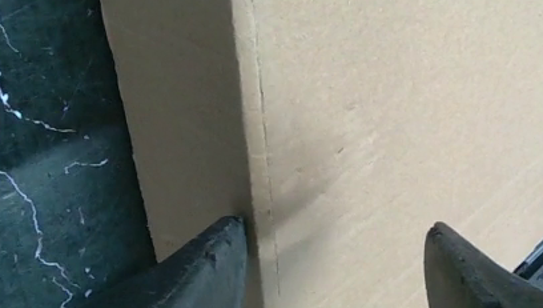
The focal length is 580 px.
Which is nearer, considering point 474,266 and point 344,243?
point 474,266

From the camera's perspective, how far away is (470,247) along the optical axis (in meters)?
0.115

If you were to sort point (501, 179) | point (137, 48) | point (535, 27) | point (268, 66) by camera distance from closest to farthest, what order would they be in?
point (268, 66) → point (137, 48) → point (535, 27) → point (501, 179)

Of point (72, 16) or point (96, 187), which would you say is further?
point (96, 187)

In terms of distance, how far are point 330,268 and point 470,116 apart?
0.078 meters

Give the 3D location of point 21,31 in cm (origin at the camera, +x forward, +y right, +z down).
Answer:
(15.3, -6.2, -3.1)

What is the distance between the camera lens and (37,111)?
0.164 metres

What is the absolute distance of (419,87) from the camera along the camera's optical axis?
0.173 metres

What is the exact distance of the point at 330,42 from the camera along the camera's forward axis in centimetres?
14.0

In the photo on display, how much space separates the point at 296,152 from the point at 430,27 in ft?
0.194

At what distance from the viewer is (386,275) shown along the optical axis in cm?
20.1

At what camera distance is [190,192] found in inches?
6.31

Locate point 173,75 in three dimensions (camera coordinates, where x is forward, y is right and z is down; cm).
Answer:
(14.3, -2.3, -1.9)

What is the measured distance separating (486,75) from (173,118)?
4.50 inches

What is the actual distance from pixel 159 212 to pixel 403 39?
0.090 m

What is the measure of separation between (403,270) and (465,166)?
0.046 m

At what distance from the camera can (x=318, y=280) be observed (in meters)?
0.171

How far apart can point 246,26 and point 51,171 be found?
8.4 cm

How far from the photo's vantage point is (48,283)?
0.186m

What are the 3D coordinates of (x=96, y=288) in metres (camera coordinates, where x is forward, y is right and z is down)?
(0.200, -0.058, 0.045)

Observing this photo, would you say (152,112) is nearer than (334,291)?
Yes

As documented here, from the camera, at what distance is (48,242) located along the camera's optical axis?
181 mm

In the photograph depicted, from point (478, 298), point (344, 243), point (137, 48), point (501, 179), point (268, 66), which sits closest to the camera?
point (478, 298)
